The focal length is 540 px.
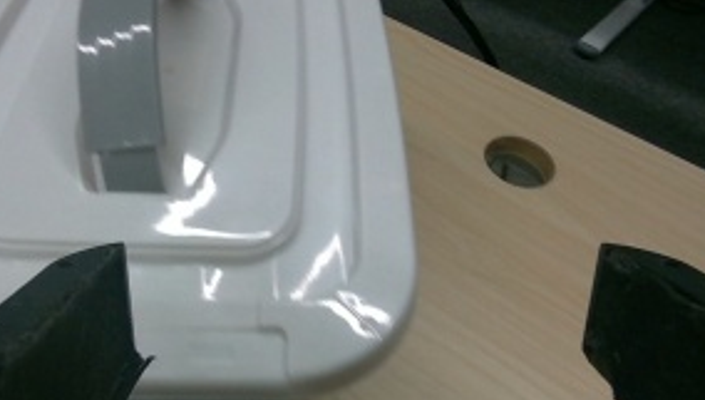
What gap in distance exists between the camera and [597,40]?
164.7 cm

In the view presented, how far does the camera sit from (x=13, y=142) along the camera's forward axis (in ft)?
0.589

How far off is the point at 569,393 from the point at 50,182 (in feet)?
0.851

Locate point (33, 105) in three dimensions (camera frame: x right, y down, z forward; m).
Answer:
(-0.117, -0.035, 0.191)

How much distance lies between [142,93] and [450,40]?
1552 mm

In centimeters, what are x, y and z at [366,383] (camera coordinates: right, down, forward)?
(0.7, 9.2, 26.7)

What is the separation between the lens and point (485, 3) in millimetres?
1770

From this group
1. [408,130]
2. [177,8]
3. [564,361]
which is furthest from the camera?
[408,130]

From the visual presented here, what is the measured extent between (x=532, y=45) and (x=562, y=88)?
0.629ft

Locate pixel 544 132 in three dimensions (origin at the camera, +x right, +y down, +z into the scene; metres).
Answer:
(0.140, -0.048, 0.409)

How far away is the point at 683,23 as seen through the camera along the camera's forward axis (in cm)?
183.6

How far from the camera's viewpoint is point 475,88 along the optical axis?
43.3 cm

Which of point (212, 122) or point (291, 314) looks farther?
point (212, 122)

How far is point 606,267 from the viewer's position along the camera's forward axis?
0.090m

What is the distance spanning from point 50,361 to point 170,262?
101 mm

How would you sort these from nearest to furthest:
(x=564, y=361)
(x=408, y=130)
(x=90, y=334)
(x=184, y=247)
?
1. (x=90, y=334)
2. (x=184, y=247)
3. (x=564, y=361)
4. (x=408, y=130)

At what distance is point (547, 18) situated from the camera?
5.751 ft

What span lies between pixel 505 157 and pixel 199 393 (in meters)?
0.314

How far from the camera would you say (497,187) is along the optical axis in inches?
14.42

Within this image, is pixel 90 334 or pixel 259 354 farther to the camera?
pixel 259 354

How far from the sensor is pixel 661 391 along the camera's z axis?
80mm

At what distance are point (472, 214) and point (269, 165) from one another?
0.641 ft

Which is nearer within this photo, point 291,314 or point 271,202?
point 291,314
